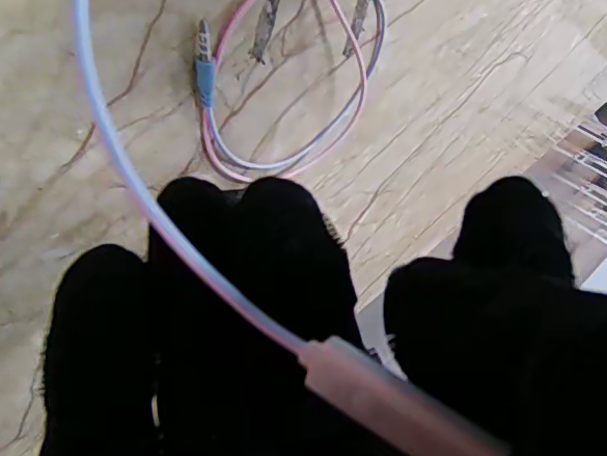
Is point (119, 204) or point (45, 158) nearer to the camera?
point (45, 158)

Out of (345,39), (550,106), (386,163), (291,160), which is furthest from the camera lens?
(550,106)

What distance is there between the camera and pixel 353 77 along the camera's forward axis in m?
0.28

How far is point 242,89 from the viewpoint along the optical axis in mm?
232

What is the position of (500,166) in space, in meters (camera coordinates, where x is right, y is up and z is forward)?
(0.202, 0.062, 0.559)

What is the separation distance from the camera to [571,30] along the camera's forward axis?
45.8 centimetres

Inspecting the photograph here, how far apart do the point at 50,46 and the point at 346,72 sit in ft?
0.46

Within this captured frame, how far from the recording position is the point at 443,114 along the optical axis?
383 millimetres

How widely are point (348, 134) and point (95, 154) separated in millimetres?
145

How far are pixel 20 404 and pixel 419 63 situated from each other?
0.852ft

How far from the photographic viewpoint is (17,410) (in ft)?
0.86

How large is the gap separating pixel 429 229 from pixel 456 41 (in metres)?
0.22

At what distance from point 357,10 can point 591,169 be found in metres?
0.69

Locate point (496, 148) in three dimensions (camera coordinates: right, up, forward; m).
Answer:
(0.181, 0.075, 0.514)

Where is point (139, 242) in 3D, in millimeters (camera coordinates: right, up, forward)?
(-67, -6, 248)

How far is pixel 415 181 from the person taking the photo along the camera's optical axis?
42.2 centimetres

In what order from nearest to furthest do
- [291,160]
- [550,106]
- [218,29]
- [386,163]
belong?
[218,29], [291,160], [386,163], [550,106]

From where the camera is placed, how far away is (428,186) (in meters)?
0.45

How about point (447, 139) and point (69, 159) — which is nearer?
point (69, 159)

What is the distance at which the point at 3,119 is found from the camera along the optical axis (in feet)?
0.57

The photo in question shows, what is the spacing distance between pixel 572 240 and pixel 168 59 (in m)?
0.63

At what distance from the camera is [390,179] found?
1.275 ft

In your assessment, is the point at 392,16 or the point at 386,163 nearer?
the point at 392,16
